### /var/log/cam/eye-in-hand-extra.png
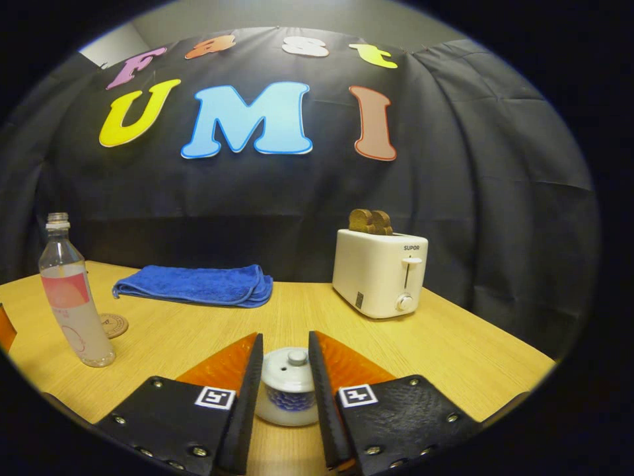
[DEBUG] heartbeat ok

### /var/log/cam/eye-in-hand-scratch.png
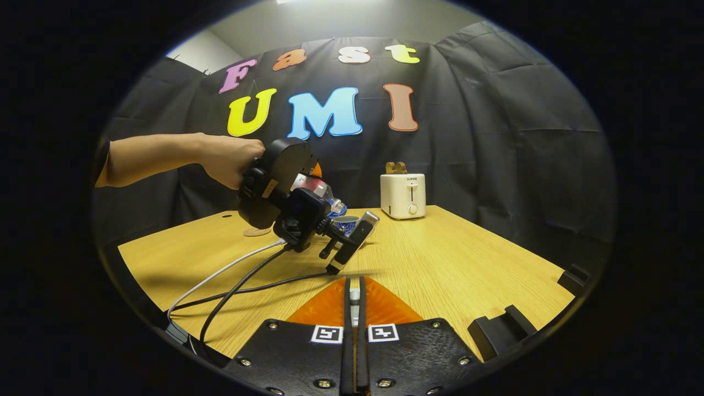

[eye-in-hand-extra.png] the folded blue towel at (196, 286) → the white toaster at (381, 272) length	36.1 cm.
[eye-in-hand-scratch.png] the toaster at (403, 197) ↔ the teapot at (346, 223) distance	25.5 cm.
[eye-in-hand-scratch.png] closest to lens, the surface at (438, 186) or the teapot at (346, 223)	The teapot at (346, 223).
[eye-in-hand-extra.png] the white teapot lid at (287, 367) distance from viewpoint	11.9 cm.
